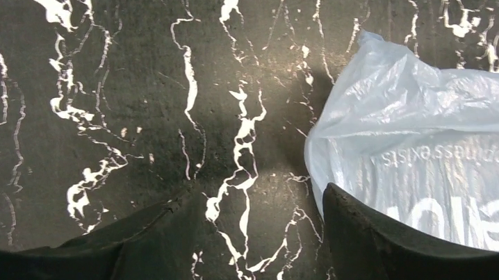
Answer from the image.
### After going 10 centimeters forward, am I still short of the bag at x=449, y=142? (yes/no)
No.

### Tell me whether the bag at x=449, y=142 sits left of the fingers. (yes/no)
No.

